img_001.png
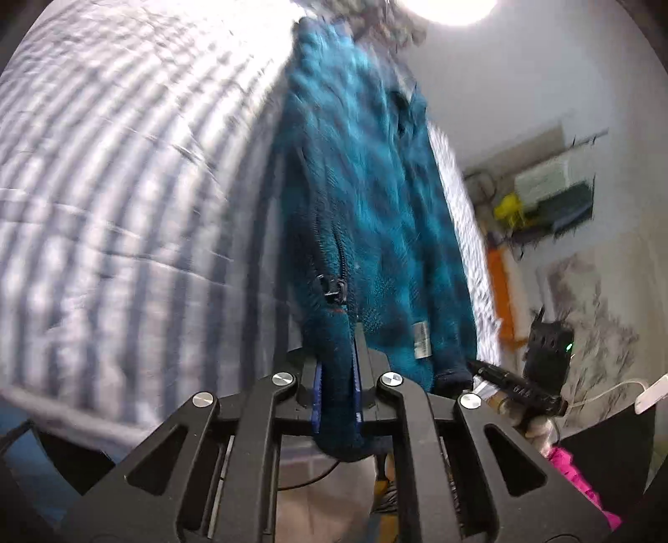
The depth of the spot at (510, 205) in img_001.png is 7 feet.
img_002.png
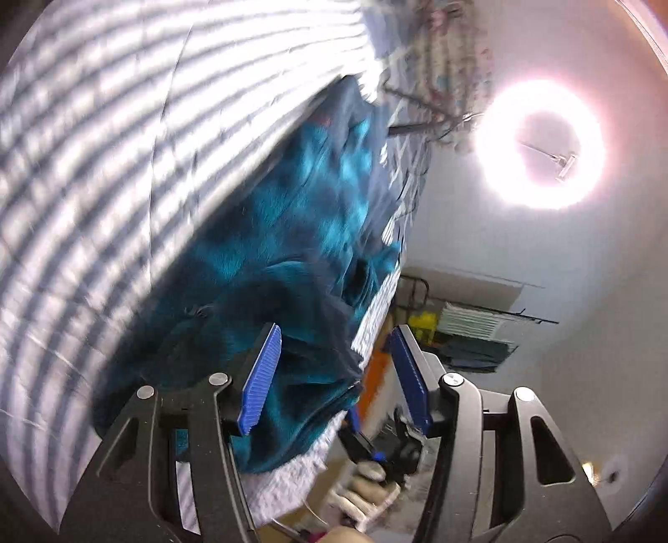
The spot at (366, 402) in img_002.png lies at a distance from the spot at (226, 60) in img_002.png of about 7 feet.
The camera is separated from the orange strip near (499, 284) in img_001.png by 6 feet.
